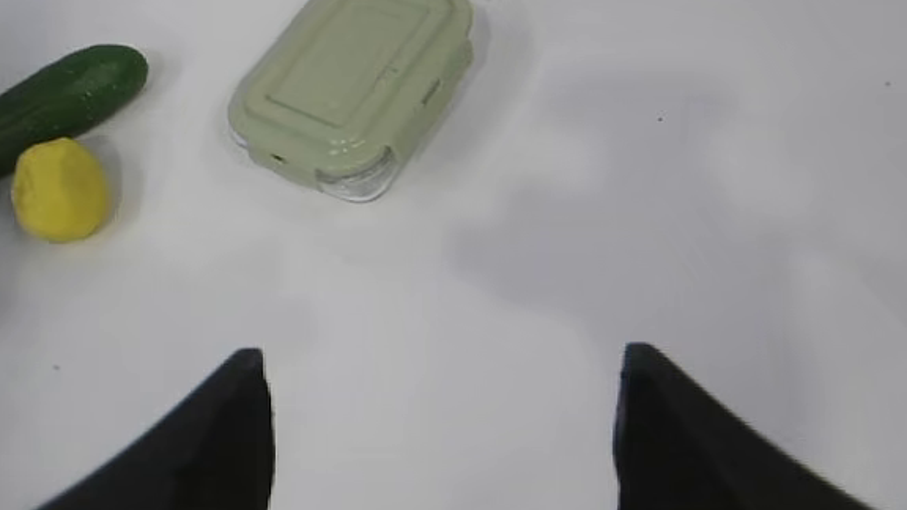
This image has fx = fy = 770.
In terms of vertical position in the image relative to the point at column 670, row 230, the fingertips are further down.
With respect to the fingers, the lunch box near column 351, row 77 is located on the left.
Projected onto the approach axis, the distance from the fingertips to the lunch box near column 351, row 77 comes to 318 millimetres.
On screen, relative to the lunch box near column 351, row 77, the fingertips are lower.
